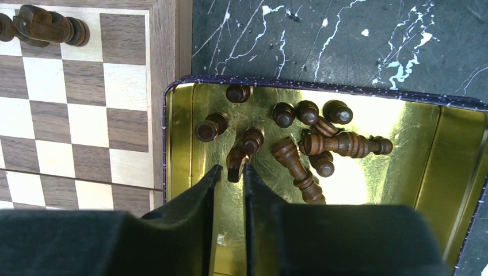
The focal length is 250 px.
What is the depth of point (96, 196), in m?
0.19
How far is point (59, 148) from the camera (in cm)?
18.6
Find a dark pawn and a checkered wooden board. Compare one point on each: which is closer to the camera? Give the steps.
Dark pawn: at (210, 127), depth ≈ 15.4 cm
Checkered wooden board: at (76, 156), depth ≈ 18.6 cm
Depths: 15.4 < 18.6
Answer: dark pawn
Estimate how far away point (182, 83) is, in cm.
13.2
